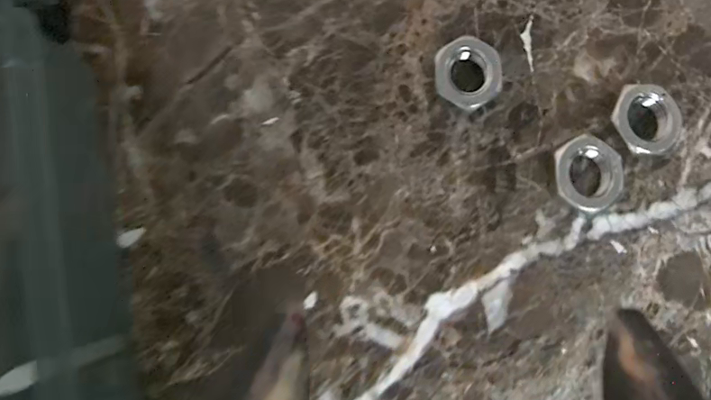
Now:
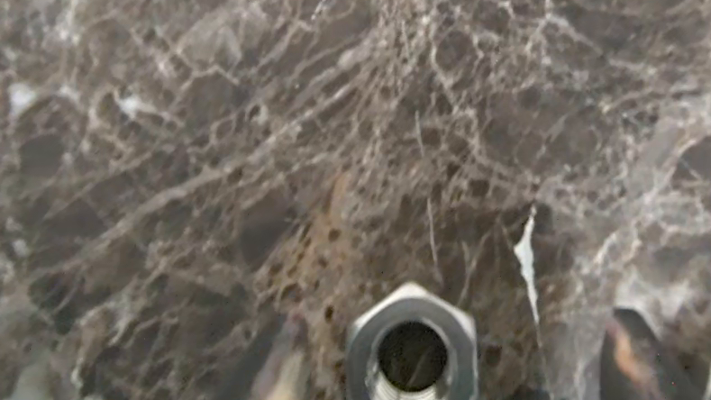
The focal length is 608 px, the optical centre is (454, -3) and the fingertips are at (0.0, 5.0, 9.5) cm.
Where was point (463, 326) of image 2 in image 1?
[494, 59]
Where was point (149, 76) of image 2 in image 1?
out of view
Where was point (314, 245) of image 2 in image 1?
[413, 25]
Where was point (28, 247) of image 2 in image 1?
[260, 16]
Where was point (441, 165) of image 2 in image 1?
out of view
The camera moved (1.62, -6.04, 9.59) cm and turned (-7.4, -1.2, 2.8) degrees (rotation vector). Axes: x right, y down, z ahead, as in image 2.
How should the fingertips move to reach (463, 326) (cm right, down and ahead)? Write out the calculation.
Match in image 1: (494, 59)
Lens distortion: small
Corrected for the turn = (494, 59) rotated by (7.4, 1.2, -2.8) degrees = (508, -22)
Shift in y = -22 - 326 = -348 px
Pixels from centre = -22 - (-3) = -19 px
Depth = (focal length * move down - pixels from centre * move ahead) / shift = (608 * (-6.04) - (-19) * 9.59) / (-348) = (-3672.32 - (-182.21)) / (-348) = -3490.11 / (-348) = 10.0 cm
Right of the camera ~ 0.2 cm
Down from the camera ~ 5.1 cm
Offset = (right, down, depth) - fingertips = (0.2, 5.1, 10.0) - (0.0, 5.0, 9.5) = (0.2, 0.1, 0.5) cm
If I closed now, would that point be between the fingertips? yes
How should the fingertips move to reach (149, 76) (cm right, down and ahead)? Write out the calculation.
Match in image 1: out of view, so can't triangulate
Depth by eye ~ 11.8 cm
Right of the camera = (x - centre x) * depth / focal length = (149 - 454) * 11.8 / 608 = -5.9 cm
Down from the camera = (y - centre y) * depth / focal length = (76 - (-3)) * 11.8 / 608 = 1.5 cm
Offset = (right, down, depth) - fingertips = (-5.9, 1.5, 11.8) - (0.0, 5.0, 9.5) = (-5.9, -3.5, 2.3) cm
If I closed now, would that point be between the fingertips? no
